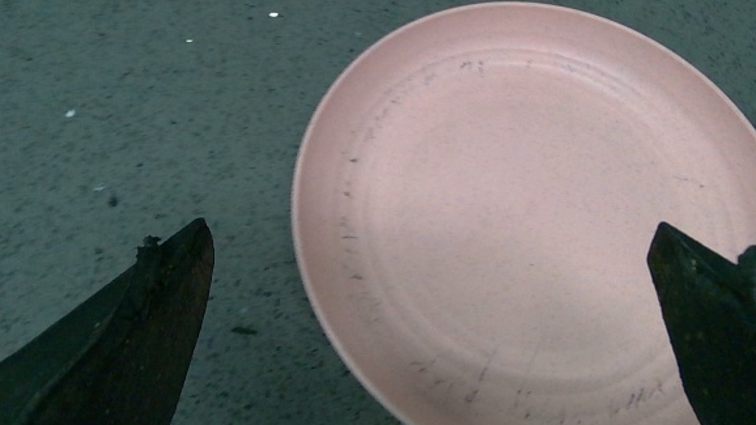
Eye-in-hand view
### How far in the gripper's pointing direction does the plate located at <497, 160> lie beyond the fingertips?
147 millimeters

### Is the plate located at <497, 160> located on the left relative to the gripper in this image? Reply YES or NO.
NO

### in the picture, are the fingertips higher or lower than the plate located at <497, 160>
lower

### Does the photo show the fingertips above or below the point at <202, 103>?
below

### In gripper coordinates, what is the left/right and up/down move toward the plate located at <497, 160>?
right: 51 millimeters, then down: 72 millimeters

